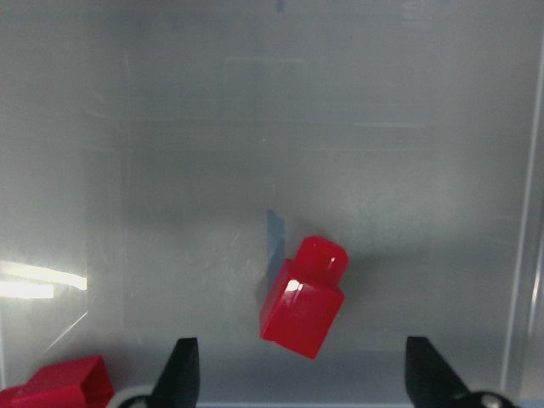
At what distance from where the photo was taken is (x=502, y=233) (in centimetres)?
22.6

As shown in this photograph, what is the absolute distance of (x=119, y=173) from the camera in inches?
8.38

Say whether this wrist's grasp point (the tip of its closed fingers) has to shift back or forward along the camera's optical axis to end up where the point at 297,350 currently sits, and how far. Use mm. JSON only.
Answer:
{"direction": "forward", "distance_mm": 40}

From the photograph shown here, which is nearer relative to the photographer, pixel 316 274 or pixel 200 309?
pixel 316 274

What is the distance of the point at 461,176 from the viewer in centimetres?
22.0

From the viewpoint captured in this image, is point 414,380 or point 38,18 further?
point 38,18

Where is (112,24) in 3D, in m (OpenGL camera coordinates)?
(-0.083, 0.092, -0.201)

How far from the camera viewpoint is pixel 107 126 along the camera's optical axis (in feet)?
0.69

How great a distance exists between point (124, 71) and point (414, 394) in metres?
0.20

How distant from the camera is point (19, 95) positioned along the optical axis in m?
0.20

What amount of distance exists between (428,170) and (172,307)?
165 mm

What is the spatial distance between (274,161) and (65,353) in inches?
6.43

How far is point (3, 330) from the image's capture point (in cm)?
22.4

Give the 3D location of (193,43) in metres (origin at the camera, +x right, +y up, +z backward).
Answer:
(-0.043, 0.083, -0.204)

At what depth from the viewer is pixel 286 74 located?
0.21 metres

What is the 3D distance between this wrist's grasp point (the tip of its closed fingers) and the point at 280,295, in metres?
0.04

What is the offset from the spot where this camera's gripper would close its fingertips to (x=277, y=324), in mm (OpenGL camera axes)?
(-11, -3, -38)

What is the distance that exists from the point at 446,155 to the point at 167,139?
154mm

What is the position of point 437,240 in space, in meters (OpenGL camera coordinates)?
(0.093, -0.021, -0.225)

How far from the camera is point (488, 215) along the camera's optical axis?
0.22 m

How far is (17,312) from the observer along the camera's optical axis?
22.2cm

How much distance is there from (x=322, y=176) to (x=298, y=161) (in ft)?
0.05

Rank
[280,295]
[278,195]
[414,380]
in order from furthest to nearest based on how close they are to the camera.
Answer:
[278,195] → [280,295] → [414,380]

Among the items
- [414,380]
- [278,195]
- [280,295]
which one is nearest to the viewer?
[414,380]

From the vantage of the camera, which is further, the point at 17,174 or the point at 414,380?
the point at 17,174

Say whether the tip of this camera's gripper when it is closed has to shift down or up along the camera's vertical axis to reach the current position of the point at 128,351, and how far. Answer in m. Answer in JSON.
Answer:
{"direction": "down", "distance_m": 0.028}

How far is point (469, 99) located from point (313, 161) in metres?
0.09
